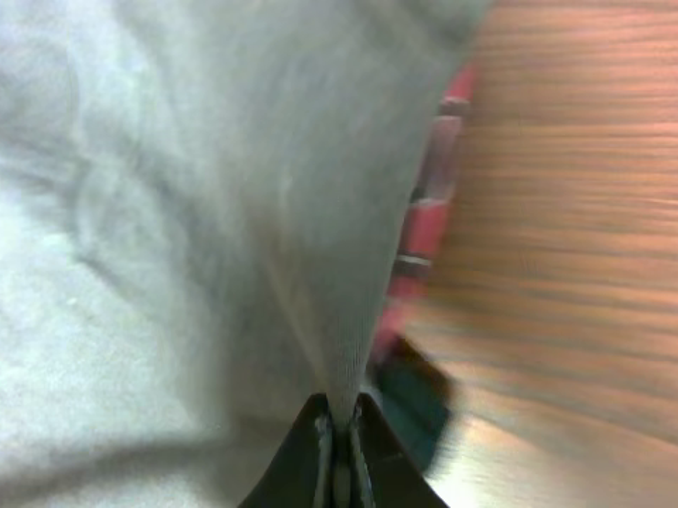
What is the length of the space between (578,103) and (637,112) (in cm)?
2.5

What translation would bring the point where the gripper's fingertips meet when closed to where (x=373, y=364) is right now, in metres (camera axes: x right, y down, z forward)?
(0.013, 0.006, 0.072)

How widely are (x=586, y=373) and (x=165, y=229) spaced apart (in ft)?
0.617

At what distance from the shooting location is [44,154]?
0.211m

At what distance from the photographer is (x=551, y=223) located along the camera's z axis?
200 millimetres

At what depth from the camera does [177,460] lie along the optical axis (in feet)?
0.594

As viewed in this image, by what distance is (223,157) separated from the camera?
0.187 meters

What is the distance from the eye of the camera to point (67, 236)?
0.670 feet

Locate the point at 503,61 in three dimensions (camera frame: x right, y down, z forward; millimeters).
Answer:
(76, -89, 210)

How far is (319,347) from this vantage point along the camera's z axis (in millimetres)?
167

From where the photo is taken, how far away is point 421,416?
0.193 metres

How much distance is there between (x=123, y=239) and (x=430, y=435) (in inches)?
6.16

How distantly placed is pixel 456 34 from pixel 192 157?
13.1 cm

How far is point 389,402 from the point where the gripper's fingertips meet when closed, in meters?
0.101

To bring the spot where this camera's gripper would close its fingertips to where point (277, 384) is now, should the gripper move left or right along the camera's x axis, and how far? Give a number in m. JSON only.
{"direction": "left", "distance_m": 0.022}

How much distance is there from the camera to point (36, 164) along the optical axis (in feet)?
0.691

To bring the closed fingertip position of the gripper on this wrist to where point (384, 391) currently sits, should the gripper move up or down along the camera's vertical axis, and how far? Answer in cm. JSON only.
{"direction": "down", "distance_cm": 2.2}

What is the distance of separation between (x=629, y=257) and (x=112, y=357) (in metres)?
0.223

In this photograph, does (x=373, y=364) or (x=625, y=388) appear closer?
(x=373, y=364)

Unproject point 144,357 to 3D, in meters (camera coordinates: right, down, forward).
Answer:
(-0.081, 0.043, 0.191)

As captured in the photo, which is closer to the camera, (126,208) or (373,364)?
(373,364)

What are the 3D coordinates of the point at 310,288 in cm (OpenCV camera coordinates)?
(-1.1, 1.3, 17.0)

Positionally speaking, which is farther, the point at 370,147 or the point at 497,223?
the point at 497,223

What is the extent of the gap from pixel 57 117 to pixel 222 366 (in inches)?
5.57

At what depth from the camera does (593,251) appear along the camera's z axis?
19.5 centimetres
